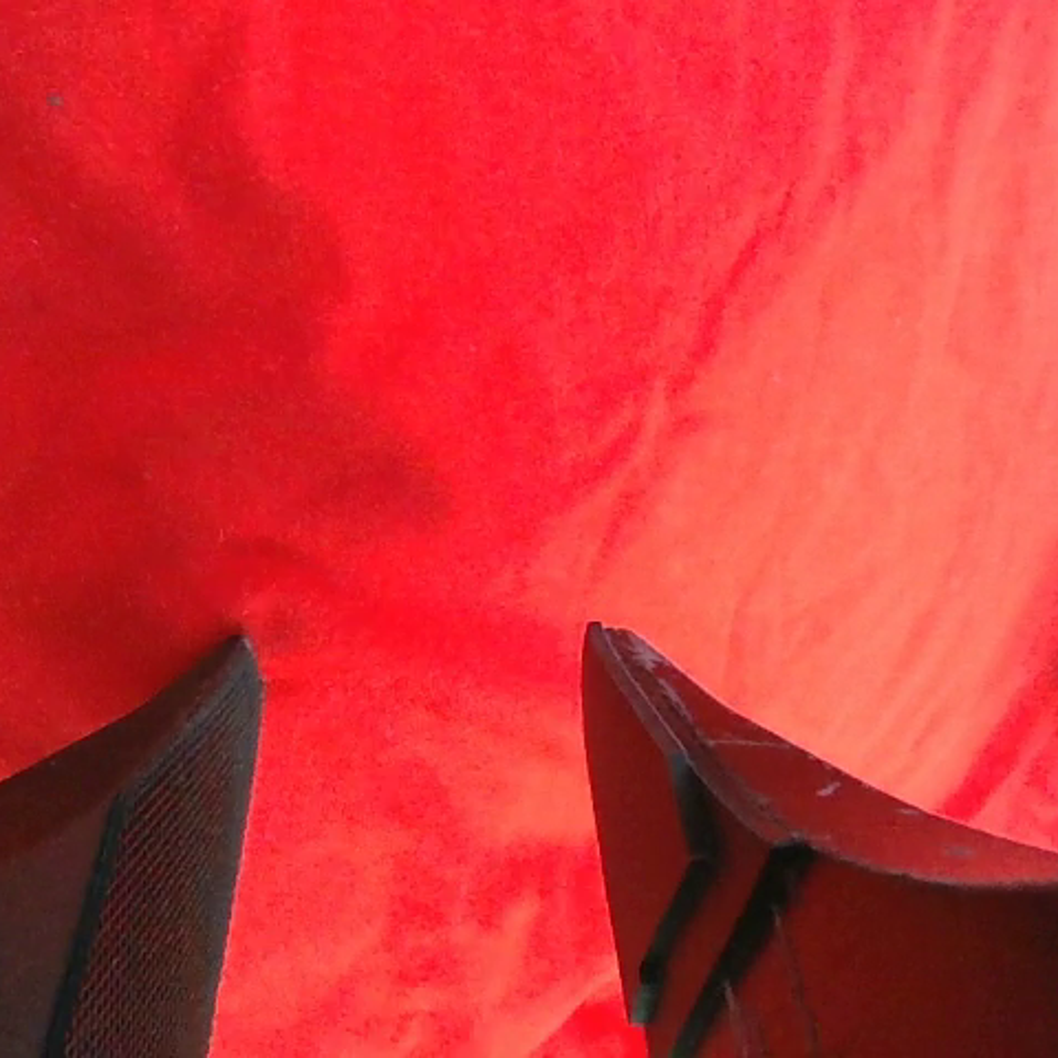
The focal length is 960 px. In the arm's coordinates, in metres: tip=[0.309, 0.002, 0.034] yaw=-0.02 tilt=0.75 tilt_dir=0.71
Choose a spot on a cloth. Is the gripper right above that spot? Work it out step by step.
Cloth: pixel (69, 336)
Spot straight below the gripper: (376, 612)
Error right in the image ≈ -0.044 m
Error up in the image ≈ 0.052 m
Image right, in the arm's axes = (cos(yaw), sin(yaw)) = (cos(-0.02), sin(-0.02)) = (1.000, -0.020)
Image up, in the arm's axes = (-sin(yaw), cos(yaw)) = (0.020, 1.000)
Move = error right × image right + error up × image up = -0.044 × (1.000, -0.020) + 0.052 × (0.020, 1.000) = (-0.043, 0.053) m
Goal = tip + move = (0.309, 0.002) + (-0.043, 0.053) = (0.266, 0.055) m
Distance to move = √((-0.043)² + 0.053²) = 0.068 m
Lined up (within 0.02 m)? 0.068 ≥ 0.02, so no
